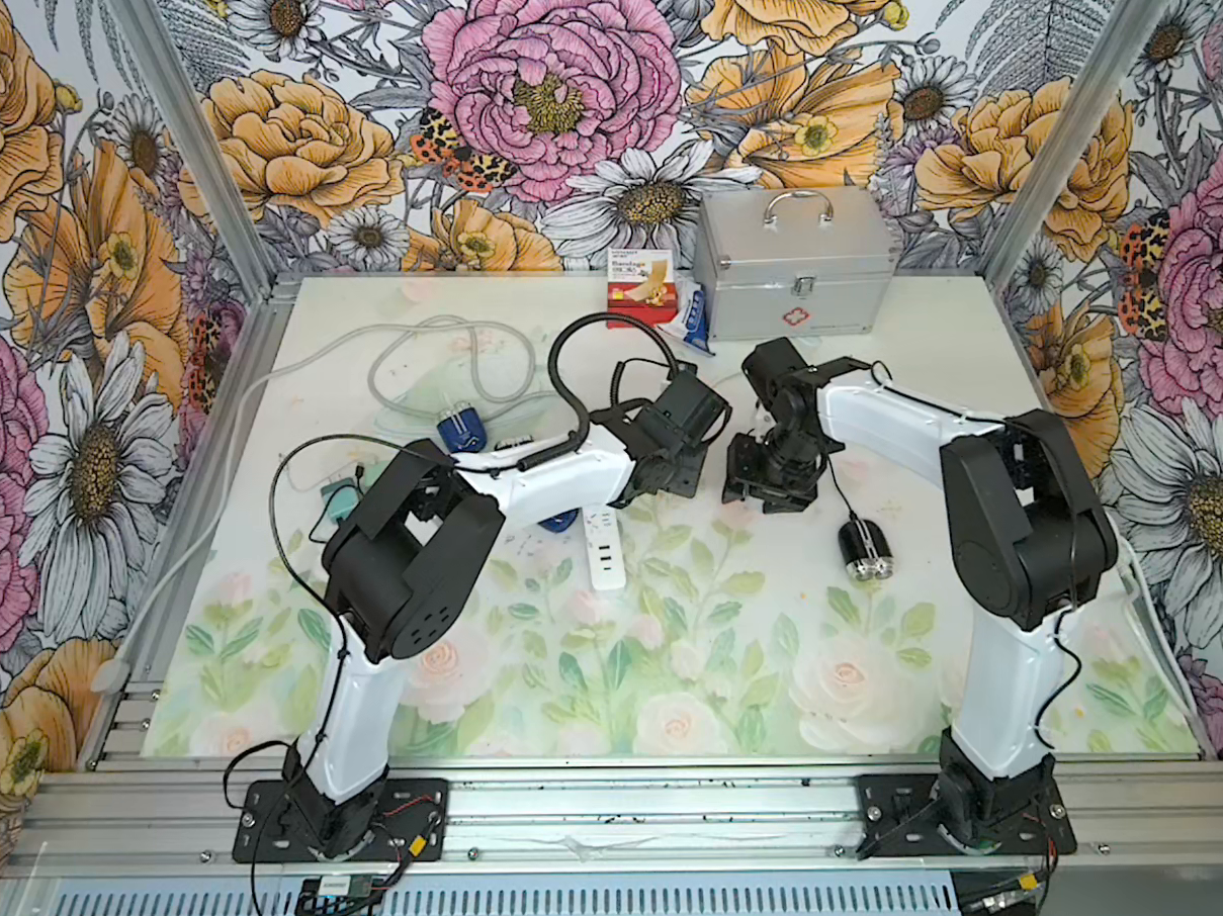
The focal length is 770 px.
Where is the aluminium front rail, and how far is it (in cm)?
(491, 816), 77.0 cm
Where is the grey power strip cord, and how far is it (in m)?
(331, 351), 1.143 m
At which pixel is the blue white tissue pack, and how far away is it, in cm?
(690, 326), 112.1 cm
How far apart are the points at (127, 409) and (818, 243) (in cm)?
91.8
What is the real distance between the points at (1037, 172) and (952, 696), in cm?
73.7
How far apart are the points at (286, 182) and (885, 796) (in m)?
1.084
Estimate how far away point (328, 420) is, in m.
1.060
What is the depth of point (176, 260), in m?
1.036
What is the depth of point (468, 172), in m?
1.120
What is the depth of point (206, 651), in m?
0.864
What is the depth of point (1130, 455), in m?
0.970
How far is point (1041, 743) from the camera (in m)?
0.630
